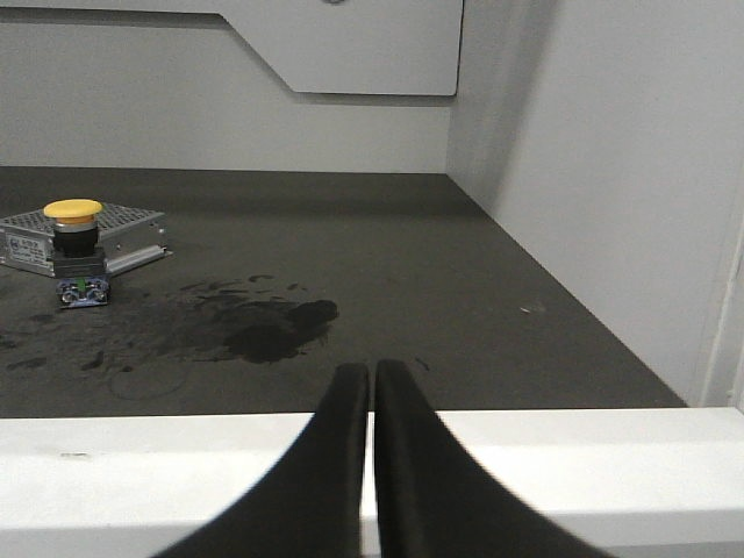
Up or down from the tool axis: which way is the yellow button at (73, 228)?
Down
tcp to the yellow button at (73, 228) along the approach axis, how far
0.298m
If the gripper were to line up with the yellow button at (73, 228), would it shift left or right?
Left
